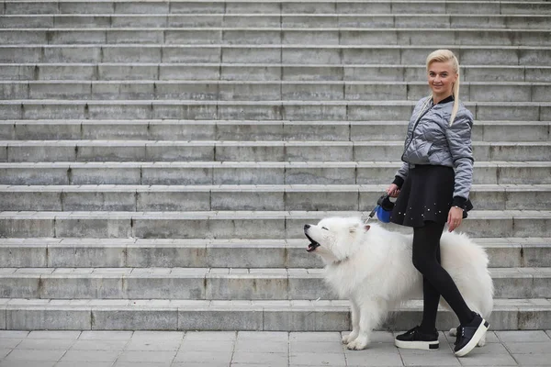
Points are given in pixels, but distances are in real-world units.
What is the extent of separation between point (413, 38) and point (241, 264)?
16.8 ft

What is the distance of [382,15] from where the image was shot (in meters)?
12.0

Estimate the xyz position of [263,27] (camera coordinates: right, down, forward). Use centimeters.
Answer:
(-18, -224, 1192)

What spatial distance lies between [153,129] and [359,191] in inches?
103

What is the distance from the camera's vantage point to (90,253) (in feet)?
25.8

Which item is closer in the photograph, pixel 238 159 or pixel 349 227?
pixel 349 227

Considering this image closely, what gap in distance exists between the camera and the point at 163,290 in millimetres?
7512

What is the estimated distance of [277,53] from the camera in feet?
36.4

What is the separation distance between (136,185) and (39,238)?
47.0 inches

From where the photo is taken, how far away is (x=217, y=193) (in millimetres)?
8617

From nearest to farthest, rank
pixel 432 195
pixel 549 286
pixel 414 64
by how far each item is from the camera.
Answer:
pixel 432 195, pixel 549 286, pixel 414 64

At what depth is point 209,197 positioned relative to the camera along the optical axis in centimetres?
863

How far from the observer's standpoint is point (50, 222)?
8.24 meters

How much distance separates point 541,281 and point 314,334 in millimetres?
2131

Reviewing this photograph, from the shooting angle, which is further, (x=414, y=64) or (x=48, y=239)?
(x=414, y=64)

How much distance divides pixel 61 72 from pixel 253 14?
9.75ft

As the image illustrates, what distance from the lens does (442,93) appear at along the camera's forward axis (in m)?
6.29

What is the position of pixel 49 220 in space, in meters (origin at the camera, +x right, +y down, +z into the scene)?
(-2.24, 0.37, 8.24)

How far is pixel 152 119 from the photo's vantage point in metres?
10.0

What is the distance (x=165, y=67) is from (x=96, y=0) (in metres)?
2.21

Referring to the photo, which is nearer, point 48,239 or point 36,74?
point 48,239

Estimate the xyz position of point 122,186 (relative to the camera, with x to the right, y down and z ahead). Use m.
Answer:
(-1.62, 0.03, 8.86)

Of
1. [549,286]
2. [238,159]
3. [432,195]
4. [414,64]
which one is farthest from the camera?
[414,64]
